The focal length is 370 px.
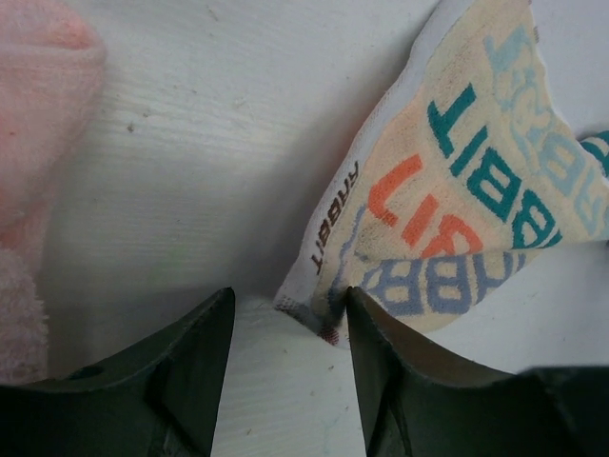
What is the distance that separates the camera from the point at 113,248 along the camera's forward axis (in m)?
0.12

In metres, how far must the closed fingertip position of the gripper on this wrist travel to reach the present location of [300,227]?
0.03

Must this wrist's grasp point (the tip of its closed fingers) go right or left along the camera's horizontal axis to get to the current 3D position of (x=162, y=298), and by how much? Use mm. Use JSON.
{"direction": "left", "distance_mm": 47}

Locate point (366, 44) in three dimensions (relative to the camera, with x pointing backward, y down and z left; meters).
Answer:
(-0.168, -0.085, -0.026)

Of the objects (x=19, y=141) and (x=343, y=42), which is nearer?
(x=19, y=141)

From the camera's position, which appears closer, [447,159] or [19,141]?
[19,141]

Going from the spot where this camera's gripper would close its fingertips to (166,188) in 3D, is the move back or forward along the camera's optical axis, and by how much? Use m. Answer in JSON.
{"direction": "back", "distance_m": 0.018}

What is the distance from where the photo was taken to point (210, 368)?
0.380 ft

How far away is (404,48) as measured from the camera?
0.18 metres

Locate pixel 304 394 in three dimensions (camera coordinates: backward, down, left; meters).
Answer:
(-0.185, 0.081, 0.003)

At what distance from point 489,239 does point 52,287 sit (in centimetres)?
21.6

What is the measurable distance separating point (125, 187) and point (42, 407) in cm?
9.2

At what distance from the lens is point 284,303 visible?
140 millimetres

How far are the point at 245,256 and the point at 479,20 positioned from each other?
0.599 feet

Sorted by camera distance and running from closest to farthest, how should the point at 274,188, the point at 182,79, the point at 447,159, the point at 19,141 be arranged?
the point at 19,141
the point at 182,79
the point at 274,188
the point at 447,159

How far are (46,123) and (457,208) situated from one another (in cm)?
19.0

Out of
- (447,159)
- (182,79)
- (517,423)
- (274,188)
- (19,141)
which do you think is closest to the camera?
(517,423)

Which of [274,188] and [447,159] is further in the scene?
[447,159]

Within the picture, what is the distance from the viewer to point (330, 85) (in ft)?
0.53

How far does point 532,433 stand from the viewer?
1.48 inches

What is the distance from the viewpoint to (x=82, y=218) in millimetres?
117

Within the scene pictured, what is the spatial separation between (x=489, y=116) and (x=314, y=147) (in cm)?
12.3

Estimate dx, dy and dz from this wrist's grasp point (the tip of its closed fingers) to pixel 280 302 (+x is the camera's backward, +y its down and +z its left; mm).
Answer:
(4, 3, 4)

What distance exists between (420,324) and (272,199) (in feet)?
0.38

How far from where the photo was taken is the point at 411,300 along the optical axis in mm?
207

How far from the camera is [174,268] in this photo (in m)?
0.14

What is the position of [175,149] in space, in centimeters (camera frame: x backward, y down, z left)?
(-13.0, -2.9, 4.7)
